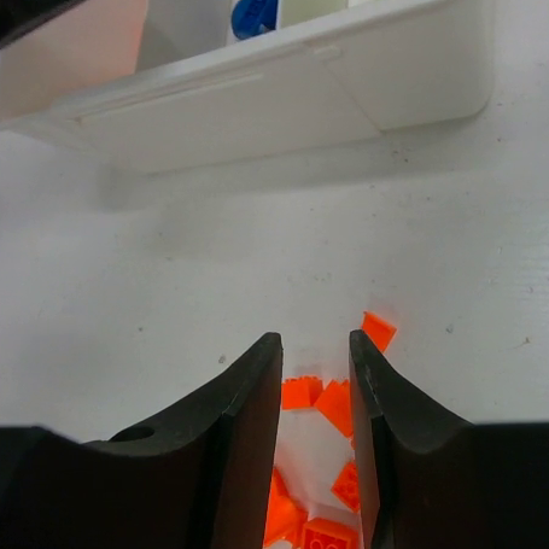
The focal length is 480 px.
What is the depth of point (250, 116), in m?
0.227
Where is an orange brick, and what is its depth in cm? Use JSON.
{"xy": [331, 542], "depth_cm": 21.0}
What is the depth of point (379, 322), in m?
0.224
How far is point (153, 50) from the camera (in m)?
0.251
